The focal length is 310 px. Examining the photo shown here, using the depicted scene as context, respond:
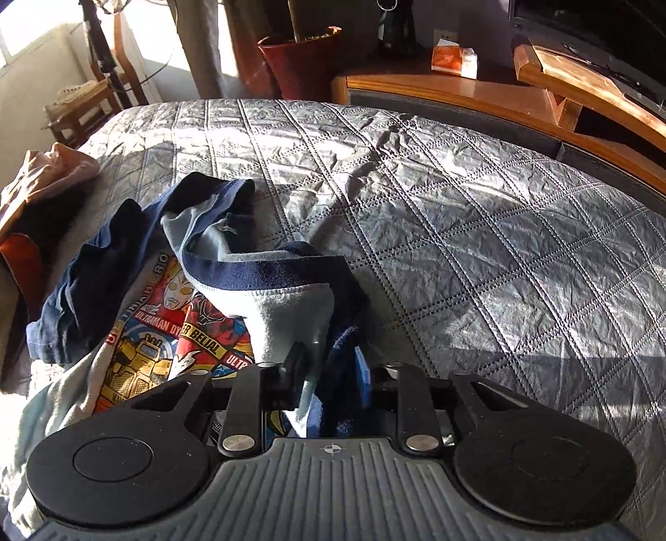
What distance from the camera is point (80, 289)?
18.1 cm

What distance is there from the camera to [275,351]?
0.137m

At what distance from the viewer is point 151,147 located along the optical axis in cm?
35.1

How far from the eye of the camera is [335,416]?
125 millimetres

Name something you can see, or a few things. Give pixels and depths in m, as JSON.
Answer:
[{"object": "T-shirt", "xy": [291, 316], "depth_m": 0.141}]

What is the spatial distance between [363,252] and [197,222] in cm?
12.5

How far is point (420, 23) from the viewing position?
771 mm

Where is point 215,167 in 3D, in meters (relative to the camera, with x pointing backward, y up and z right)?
(-0.294, 0.115, -0.121)

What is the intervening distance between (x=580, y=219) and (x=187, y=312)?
0.327 m

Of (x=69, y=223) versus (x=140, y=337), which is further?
(x=69, y=223)

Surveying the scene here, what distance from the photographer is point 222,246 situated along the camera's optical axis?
0.186m

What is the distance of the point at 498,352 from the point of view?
16.3cm

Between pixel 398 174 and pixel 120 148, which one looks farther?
pixel 120 148

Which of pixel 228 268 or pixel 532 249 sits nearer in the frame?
pixel 228 268

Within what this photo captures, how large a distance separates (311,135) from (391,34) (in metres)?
0.717

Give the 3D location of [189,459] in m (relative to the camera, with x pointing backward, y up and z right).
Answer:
(-0.048, -0.035, -0.027)

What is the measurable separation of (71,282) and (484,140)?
399 millimetres

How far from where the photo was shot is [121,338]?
184 millimetres
